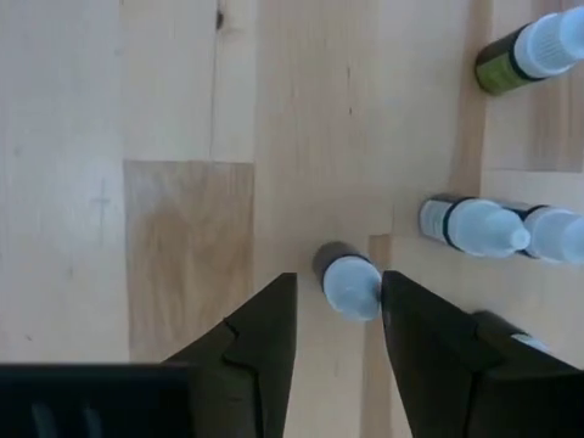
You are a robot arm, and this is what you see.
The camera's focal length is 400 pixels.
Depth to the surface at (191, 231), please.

146 mm

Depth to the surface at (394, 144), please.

148 mm

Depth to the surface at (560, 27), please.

107 mm

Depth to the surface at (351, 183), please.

148 mm

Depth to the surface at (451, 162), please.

150 mm

